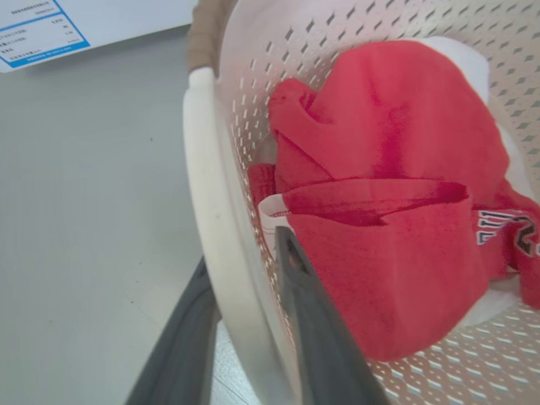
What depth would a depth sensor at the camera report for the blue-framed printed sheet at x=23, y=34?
Roughly 7.3 in
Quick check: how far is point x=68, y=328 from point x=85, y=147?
Roughly 6.4 in
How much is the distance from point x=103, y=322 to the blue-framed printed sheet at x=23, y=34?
Roughly 9.4 in
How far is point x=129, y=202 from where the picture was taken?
Roughly 9.7 in
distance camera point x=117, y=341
Roughly 9.1 in
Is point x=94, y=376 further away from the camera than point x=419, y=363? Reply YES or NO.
YES
